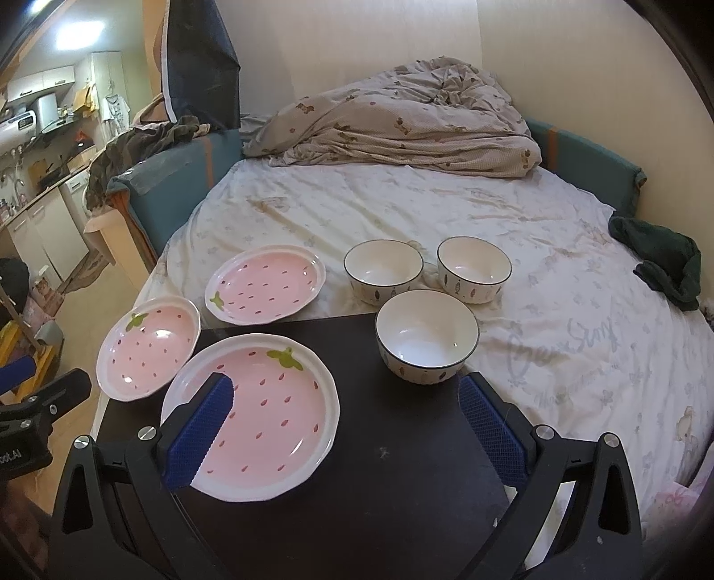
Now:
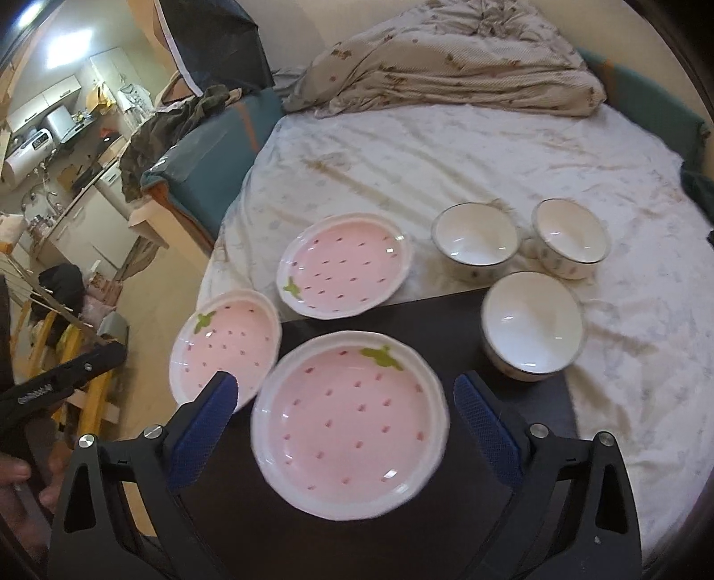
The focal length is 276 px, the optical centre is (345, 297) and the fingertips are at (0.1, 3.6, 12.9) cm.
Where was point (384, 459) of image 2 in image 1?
[280, 448]
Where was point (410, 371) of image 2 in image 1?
[309, 371]
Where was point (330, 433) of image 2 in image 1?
[233, 424]
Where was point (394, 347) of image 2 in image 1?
[296, 349]
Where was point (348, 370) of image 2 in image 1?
[255, 369]
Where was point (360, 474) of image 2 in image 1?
[257, 461]
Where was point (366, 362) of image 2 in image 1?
[271, 363]
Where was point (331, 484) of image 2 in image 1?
[229, 469]
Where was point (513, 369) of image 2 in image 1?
[404, 367]
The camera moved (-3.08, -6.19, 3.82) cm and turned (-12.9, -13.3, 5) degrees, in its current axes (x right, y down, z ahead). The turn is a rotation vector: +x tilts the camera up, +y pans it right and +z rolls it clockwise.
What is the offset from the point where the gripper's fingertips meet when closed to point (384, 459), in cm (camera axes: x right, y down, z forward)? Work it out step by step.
In image 1: (280, 448)
Lens distortion: significant, but it mostly cancels in the depth
With the camera's turn undone = (280, 448) rotated by (12.9, 13.3, -5) degrees = (358, 375)
Shift in y = 375 - 459 = -84 px
Pixels from centre = 375 - 297 = 78 px
Depth = (focal length * move down - pixels from centre * move ahead) / shift = (276 * (-6.19) - 78 * 3.82) / (-84) = (-1708.44 - 297.96) / (-84) = -2006.4 / (-84) = 23.9 cm
Right of the camera ≈ 3.8 cm
Down from the camera ≈ 16.2 cm
From the fingertips = (right, down, depth) - fingertips = (3.8, 16.2, 23.9) - (0.1, 3.6, 12.9) = (3.7, 12.6, 11.0) cm
Between the fingers? no
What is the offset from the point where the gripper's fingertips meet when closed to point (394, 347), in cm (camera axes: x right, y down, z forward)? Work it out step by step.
In image 1: (296, 349)
Lens distortion: small
With the camera's turn undone = (296, 349) rotated by (12.9, 13.3, -5) degrees = (363, 287)
Shift in y = 287 - 347 = -60 px
Pixels from centre = 287 - 297 = -10 px
Depth = (focal length * move down - pixels from centre * move ahead) / shift = (276 * (-6.19) - (-10) * 3.82) / (-60) = (-1708.44 - (-38.2)) / (-60) = -1670.24 / (-60) = 27.8 cm
Right of the camera ≈ 5.0 cm
Down from the camera ≈ 5.2 cm
From the fingertips = (right, down, depth) - fingertips = (5.0, 5.2, 27.8) - (0.1, 3.6, 12.9) = (4.9, 1.6, 14.9) cm
Between the fingers? no
